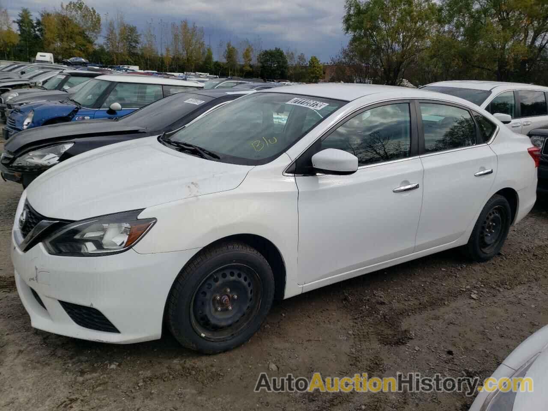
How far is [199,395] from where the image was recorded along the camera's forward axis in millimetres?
2545

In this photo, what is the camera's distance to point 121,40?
179 feet

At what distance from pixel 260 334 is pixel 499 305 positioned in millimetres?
2087

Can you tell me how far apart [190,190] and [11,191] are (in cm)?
484

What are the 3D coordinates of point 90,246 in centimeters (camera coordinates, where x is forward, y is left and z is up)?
(246, 100, -22)

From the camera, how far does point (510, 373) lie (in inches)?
74.3

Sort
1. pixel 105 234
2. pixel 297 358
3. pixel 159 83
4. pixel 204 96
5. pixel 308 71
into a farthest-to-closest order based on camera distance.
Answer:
pixel 308 71, pixel 159 83, pixel 204 96, pixel 297 358, pixel 105 234

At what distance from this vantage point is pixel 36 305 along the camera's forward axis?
2727mm

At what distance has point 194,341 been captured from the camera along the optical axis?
2.77 meters

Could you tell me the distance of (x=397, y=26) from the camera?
3050 cm

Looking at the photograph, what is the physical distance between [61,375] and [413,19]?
3224 centimetres

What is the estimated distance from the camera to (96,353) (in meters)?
2.86

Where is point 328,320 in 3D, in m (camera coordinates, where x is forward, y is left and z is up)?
(3.44, -0.41, -0.87)

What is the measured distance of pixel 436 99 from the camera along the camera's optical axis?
3.99 m

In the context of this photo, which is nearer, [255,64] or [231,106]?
[231,106]

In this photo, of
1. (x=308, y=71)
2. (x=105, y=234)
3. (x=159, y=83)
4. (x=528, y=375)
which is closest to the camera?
(x=528, y=375)

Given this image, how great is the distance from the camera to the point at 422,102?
3865 mm

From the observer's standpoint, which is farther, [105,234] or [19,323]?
[19,323]

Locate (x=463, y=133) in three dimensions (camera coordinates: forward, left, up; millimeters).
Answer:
(4160, -1737, 660)

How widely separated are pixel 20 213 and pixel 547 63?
27.2m

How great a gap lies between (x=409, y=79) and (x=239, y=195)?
3221cm

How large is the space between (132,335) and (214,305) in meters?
0.52
